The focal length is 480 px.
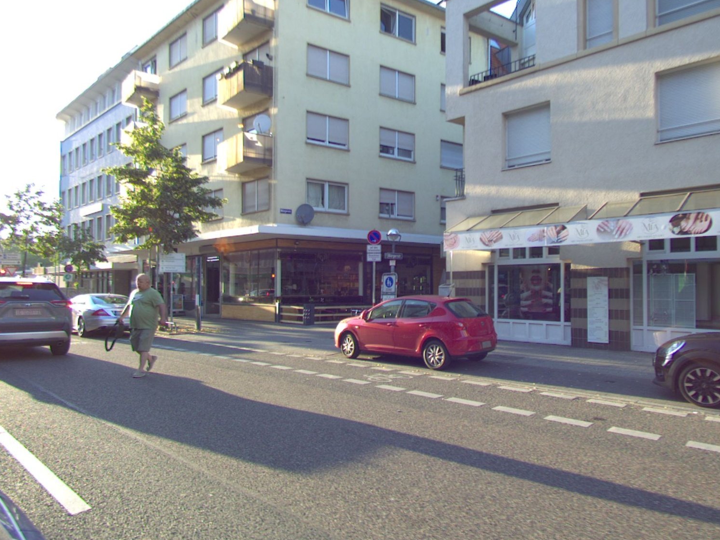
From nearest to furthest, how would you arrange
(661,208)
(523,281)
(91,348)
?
(661,208), (91,348), (523,281)

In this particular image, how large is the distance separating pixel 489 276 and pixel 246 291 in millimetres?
12672

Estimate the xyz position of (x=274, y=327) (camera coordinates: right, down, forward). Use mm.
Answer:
(-3415, 2254, 19582)

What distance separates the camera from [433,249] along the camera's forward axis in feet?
83.9

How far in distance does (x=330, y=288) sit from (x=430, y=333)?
1894cm

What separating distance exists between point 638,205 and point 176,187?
52.4 ft

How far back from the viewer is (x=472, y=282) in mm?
14185

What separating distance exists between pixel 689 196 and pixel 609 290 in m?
2.67

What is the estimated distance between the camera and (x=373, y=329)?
413 inches

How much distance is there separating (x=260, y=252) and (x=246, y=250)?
8.82ft

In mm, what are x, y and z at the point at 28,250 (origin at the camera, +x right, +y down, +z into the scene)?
(-22645, -1315, 34111)

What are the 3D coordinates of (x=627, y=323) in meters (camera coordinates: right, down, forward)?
(6.42, 1.26, 11.13)

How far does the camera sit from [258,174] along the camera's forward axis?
73.6 ft

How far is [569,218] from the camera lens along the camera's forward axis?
12.2 metres

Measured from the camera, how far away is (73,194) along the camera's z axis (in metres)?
41.5

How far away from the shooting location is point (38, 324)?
32.6ft

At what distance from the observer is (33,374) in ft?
27.2

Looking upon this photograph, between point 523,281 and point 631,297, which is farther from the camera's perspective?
point 523,281

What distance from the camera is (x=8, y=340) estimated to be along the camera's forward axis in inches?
377

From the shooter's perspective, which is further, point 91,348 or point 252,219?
point 252,219

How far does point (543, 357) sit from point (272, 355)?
6.33 meters

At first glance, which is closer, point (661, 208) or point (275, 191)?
point (661, 208)

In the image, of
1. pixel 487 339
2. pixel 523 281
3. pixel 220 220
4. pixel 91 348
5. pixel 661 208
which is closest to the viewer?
pixel 487 339
